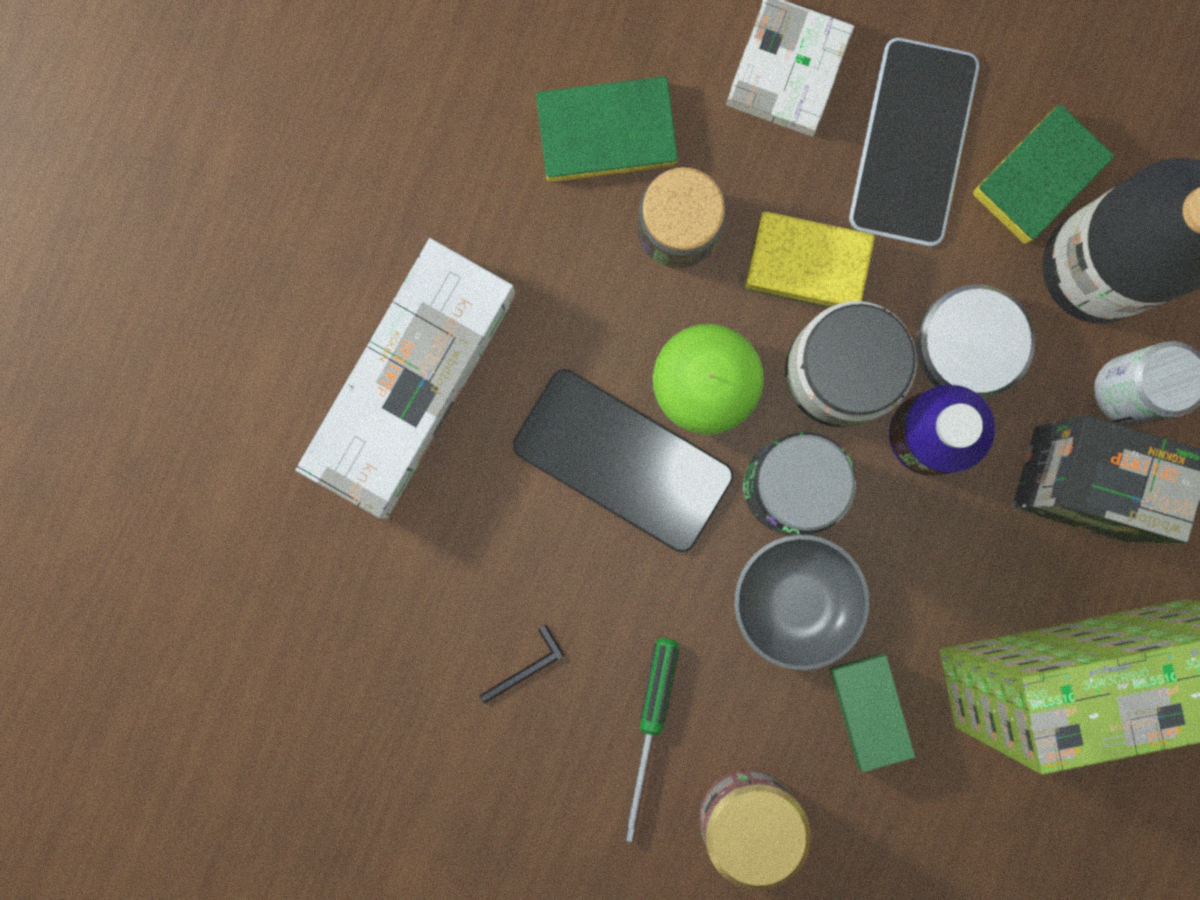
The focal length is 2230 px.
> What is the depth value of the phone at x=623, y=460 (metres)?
1.68 meters
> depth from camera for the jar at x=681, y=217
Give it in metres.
1.59 meters
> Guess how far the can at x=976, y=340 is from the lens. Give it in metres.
1.66 meters
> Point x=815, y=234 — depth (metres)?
1.65 meters
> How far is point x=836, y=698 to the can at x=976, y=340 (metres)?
0.29 meters
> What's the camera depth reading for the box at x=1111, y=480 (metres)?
1.51 meters
